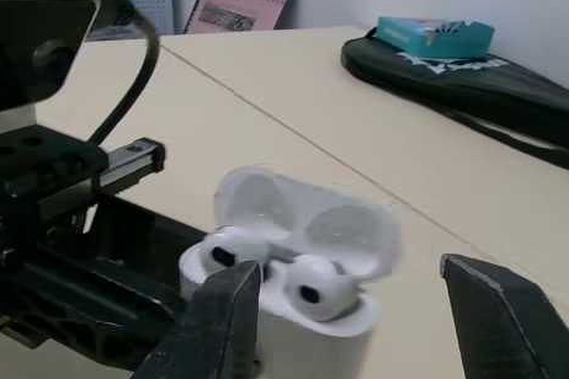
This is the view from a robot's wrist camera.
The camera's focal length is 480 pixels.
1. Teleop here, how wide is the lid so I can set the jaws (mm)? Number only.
16
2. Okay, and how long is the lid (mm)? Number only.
45
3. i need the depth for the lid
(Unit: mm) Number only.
110
